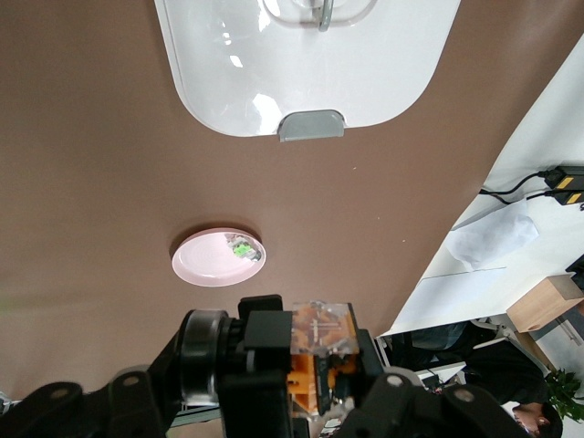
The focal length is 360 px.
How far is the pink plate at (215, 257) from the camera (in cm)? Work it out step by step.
Physical size: about 17.5 cm
Opposite edges: (172, 257), (265, 257)
Size in pixels = 265 - 172 = 93 px
Depth = focal length * physical size / size in pixels = 360 * 17.5 / 93 = 67.7 cm
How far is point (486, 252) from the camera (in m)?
0.908
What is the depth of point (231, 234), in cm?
64.7
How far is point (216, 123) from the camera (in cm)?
31.6
